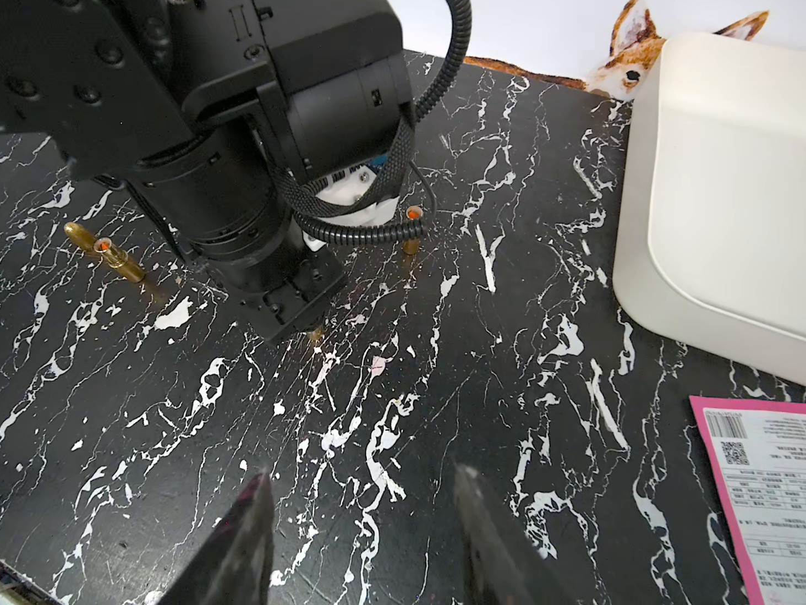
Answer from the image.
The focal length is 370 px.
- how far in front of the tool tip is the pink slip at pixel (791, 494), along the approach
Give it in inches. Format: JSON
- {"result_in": 5.4}
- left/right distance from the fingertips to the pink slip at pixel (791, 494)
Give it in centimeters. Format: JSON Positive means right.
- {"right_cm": 34.3}
